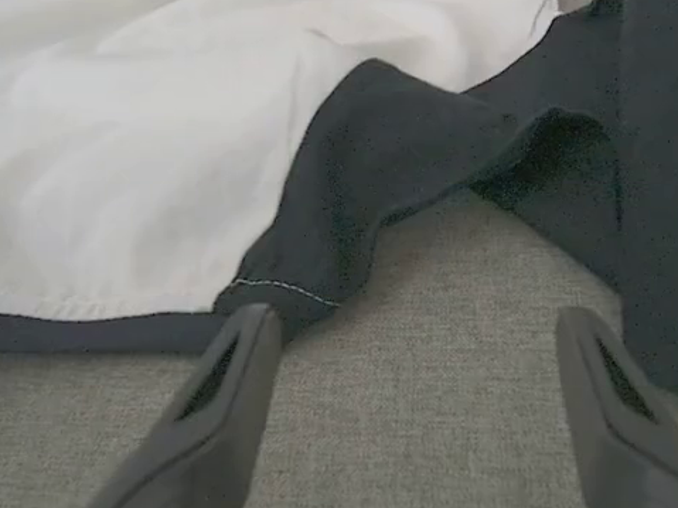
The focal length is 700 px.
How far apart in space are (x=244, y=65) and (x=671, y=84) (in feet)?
0.522

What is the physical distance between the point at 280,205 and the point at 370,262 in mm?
29

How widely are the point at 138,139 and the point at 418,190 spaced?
122 millimetres

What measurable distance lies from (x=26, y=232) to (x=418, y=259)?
0.133 metres

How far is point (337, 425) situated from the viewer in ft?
0.578

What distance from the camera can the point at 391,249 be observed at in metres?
0.205

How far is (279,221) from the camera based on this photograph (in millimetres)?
194

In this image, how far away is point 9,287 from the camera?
0.225m

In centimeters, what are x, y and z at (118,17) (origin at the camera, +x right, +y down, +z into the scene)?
(-10.3, -11.1, 33.5)

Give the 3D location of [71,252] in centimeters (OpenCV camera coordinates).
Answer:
(-8.4, -0.1, 23.2)

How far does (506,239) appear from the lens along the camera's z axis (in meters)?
0.199

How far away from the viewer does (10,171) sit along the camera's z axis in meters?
0.262

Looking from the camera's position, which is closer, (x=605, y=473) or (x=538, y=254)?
(x=605, y=473)

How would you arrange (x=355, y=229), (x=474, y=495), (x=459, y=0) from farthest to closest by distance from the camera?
(x=459, y=0)
(x=355, y=229)
(x=474, y=495)

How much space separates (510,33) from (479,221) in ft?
0.353

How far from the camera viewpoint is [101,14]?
335 millimetres

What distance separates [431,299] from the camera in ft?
0.630

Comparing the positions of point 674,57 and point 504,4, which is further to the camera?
point 504,4

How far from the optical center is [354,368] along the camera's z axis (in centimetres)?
18.4

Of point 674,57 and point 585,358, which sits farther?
point 674,57

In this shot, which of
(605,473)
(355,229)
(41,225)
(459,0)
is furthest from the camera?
(459,0)

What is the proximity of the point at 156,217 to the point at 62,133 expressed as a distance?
0.257ft

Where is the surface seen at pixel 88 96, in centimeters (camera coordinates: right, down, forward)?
(-10.2, -6.4, 29.5)
